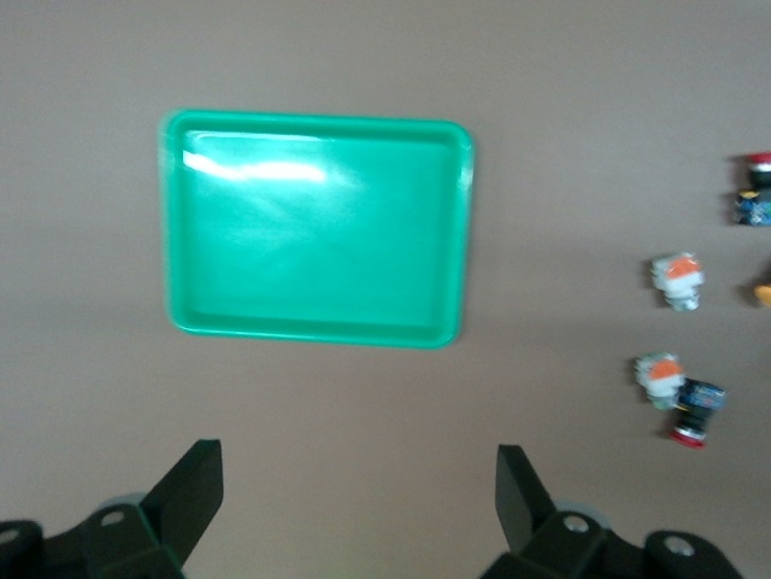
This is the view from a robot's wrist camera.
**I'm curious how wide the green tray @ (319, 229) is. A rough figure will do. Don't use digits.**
thirty-four centimetres

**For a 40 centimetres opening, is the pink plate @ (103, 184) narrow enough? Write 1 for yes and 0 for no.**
not in this picture

